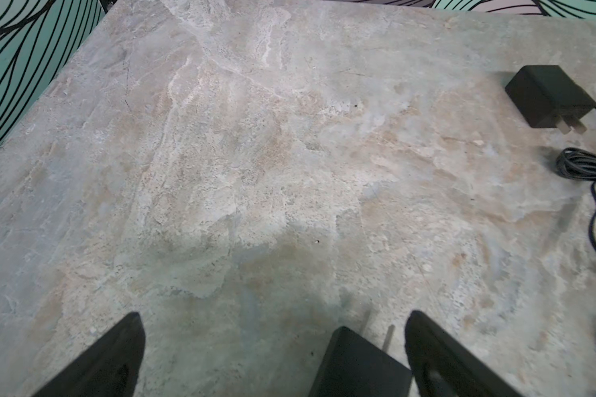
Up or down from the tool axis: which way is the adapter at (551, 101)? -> Up
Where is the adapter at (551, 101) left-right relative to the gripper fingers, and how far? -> Right: 23.1cm
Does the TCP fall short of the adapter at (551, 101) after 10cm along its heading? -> Yep
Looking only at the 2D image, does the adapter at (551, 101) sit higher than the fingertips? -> Yep
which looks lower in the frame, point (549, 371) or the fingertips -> Point (549, 371)
